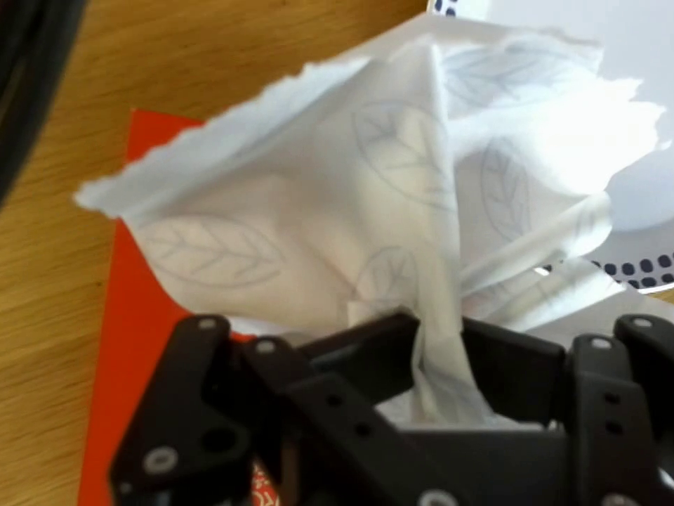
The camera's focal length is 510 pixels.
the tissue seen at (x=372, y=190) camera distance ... 0.146 m
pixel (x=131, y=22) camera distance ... 0.244 m
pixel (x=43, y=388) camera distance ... 0.250 m
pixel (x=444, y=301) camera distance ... 0.136 m
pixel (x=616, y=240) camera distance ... 0.323 m
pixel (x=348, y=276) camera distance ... 0.149 m
